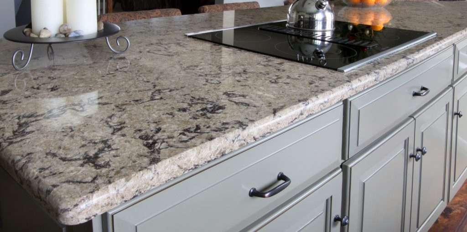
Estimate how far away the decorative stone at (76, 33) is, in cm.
103.0
